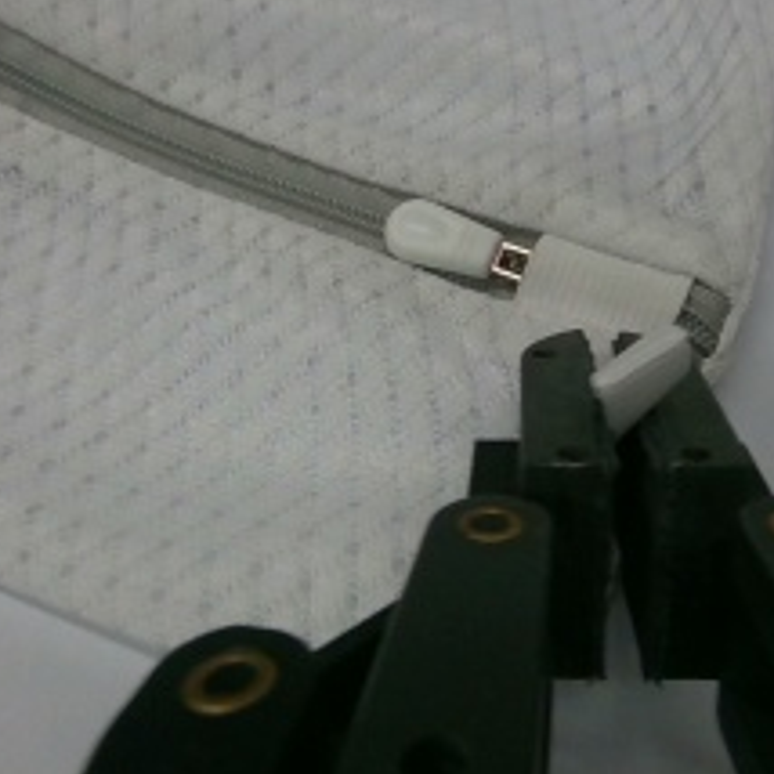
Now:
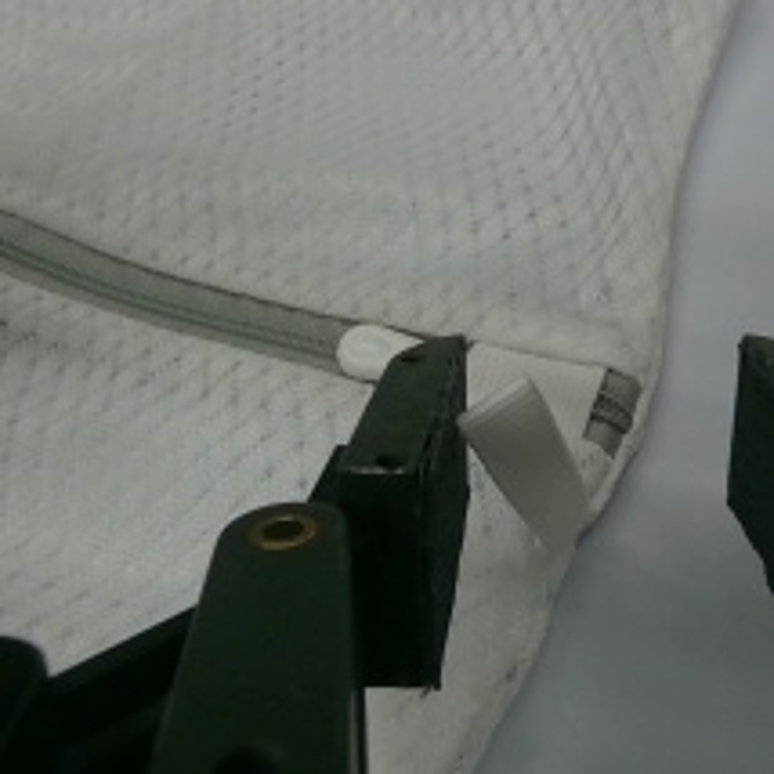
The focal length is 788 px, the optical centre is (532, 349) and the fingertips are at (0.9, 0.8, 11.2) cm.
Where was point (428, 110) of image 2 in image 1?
out of view
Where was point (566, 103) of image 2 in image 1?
out of view
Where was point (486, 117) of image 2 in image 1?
out of view
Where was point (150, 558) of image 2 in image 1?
[172, 442]
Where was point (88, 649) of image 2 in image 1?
[105, 548]
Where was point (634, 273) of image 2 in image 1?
[732, 169]
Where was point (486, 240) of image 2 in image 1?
[562, 112]
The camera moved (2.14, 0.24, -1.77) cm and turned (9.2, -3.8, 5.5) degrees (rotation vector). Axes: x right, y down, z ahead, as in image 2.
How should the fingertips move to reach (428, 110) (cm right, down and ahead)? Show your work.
Same point in image 1: out of view, so can't triangulate
Depth by eye ≈ 18.9 cm
Right of the camera = (x − centre x) × depth / focal length = (428 − 532) × 18.9 / 788 = -2.5 cm
Down from the camera = (y − centre y) × depth / focal length = (110 − 349) × 18.9 / 788 = -5.7 cm
Offset = (right, down, depth) − fingertips = (-2.5, -5.7, 18.9) − (0.9, 0.8, 11.2) = (-3.4, -6.5, 7.7) cm
Between the fingers? no
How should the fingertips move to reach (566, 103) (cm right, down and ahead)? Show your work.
Same point in image 1: out of view, so can't triangulate
Depth by eye ≈ 18.5 cm
Right of the camera = (x − centre x) × depth / focal length = (566 − 532) × 18.5 / 788 = 0.8 cm
Down from the camera = (y − centre y) × depth / focal length = (103 − 349) × 18.5 / 788 = -5.8 cm
Offset = (right, down, depth) − fingertips = (0.8, -5.8, 18.5) − (0.9, 0.8, 11.2) = (-0.1, -6.6, 7.3) cm
Between the fingers? no
